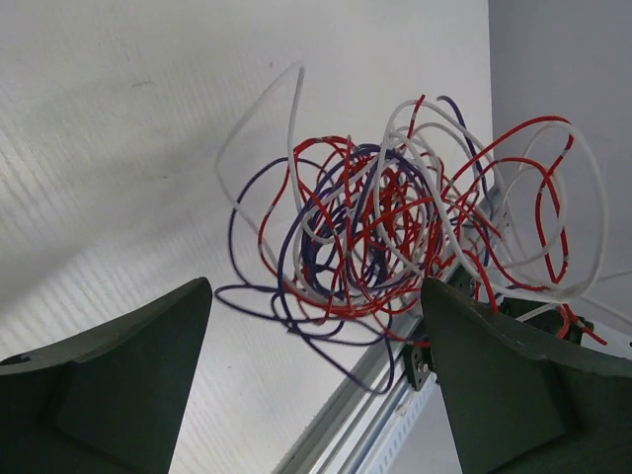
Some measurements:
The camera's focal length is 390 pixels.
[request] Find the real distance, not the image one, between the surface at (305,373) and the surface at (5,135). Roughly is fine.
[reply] 24cm
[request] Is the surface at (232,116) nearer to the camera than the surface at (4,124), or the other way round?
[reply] the surface at (4,124)
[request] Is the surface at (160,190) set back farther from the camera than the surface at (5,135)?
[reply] yep
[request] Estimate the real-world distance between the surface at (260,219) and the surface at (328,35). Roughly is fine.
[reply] 14cm
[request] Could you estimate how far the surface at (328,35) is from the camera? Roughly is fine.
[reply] 27cm
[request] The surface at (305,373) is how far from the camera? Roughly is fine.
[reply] 30cm
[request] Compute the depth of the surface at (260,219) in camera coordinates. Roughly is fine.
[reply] 25cm
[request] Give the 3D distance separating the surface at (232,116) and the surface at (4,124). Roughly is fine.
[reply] 11cm
